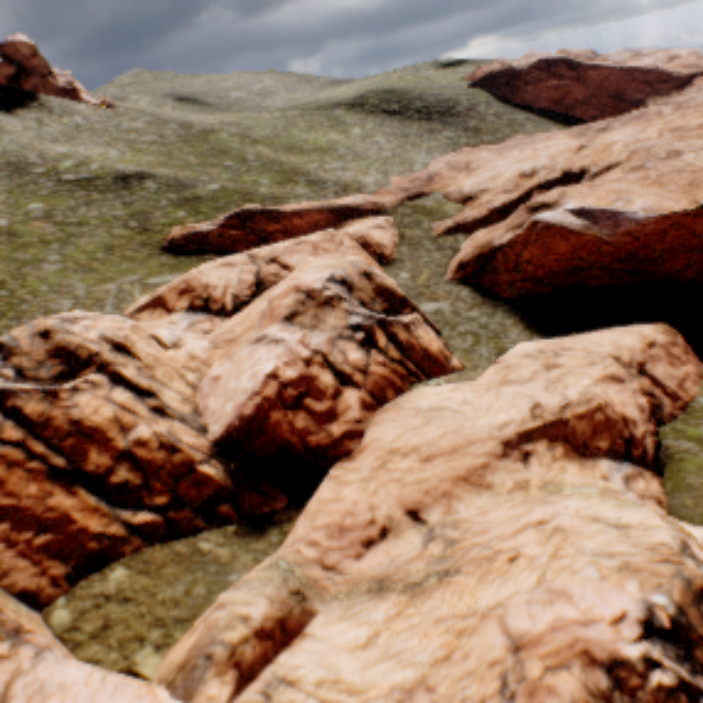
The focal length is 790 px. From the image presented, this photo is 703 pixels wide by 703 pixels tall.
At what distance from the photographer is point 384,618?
90.8 ft

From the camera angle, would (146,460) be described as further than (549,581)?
Yes

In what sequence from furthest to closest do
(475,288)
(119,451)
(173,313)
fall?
(475,288)
(173,313)
(119,451)

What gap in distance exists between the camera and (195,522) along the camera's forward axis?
3418 centimetres

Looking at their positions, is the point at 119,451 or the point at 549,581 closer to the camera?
the point at 549,581

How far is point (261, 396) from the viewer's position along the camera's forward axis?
35867 mm

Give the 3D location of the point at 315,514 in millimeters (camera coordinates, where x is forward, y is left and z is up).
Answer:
(33637, 1381, -6475)

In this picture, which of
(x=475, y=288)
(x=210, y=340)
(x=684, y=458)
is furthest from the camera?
(x=475, y=288)

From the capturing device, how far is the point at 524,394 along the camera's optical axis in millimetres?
37287

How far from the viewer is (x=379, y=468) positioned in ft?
113

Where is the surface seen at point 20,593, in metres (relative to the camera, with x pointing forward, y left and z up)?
(30.80, 12.05, -8.61)

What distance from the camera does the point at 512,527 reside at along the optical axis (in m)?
28.1

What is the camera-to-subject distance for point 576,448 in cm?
3466

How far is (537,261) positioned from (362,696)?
1262 inches

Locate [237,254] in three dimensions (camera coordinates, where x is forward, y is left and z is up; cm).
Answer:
(5462, 785, 703)

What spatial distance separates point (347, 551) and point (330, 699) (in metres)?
7.83

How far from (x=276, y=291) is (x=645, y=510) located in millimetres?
24056

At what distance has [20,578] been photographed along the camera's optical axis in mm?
30993

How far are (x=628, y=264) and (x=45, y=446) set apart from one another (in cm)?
3618

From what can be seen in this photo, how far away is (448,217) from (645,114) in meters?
28.1

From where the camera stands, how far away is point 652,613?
21.9 metres

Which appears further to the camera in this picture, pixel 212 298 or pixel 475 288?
pixel 475 288

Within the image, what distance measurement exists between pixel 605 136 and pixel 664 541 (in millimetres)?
58054
